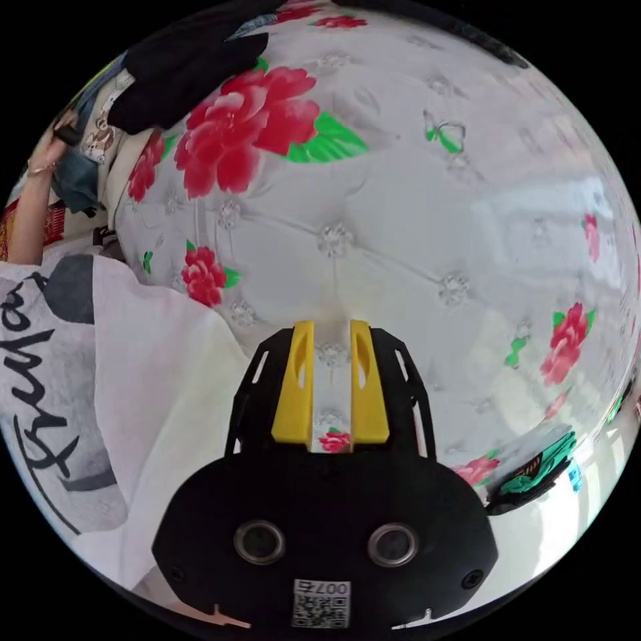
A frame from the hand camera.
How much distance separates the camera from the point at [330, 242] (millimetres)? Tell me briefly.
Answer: In camera coordinates, the point at [330, 242] has a depth of 165 millimetres.
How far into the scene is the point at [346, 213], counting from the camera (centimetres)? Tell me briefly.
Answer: The depth of the point at [346, 213] is 15.1 centimetres.
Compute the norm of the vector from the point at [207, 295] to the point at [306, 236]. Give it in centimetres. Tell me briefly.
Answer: Measured in 3D, the distance from the point at [207, 295] to the point at [306, 236] is 15.3 centimetres.
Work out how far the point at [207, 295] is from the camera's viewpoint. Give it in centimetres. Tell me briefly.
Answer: The distance between the lens and the point at [207, 295] is 21.9 centimetres.
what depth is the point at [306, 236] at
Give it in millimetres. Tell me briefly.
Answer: The distance between the lens and the point at [306, 236] is 166 millimetres.
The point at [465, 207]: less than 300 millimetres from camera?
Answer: Yes
